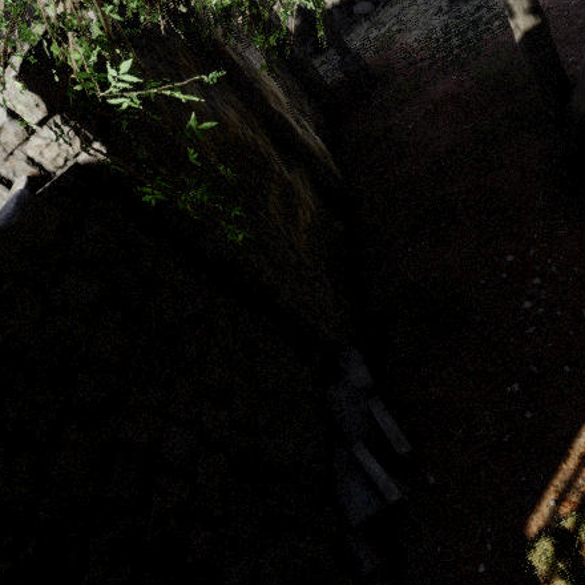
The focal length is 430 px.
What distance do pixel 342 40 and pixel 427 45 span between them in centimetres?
268

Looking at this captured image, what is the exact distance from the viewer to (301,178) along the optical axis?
8.93 metres

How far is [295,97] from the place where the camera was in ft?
38.2

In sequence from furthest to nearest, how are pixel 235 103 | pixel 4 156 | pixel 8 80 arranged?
pixel 235 103
pixel 4 156
pixel 8 80

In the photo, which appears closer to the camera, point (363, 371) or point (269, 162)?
point (363, 371)

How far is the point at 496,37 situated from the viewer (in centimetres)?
1063

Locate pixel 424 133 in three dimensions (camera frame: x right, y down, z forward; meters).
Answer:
(3.35, -4.02, 10.37)

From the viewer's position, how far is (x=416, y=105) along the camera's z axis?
11.3m

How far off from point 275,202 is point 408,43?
1008 centimetres

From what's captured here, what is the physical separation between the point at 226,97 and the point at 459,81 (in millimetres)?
6753

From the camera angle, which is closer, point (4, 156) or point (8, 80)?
point (8, 80)

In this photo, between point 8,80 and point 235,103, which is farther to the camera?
point 235,103

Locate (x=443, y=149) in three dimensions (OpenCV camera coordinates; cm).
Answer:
(354, -336, 964)

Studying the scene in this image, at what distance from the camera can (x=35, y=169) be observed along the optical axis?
4.07 m

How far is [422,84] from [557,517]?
10.8 m

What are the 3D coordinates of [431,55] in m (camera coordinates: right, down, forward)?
(4.19, -7.14, 12.17)

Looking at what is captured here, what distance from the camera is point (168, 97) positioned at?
570cm

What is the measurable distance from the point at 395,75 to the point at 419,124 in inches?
129

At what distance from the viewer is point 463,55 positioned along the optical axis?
11.2 meters

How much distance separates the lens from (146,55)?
18.5ft

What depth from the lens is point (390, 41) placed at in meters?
14.3

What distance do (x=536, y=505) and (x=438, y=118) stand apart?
8.65 metres

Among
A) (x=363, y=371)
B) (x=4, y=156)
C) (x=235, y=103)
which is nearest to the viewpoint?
(x=4, y=156)
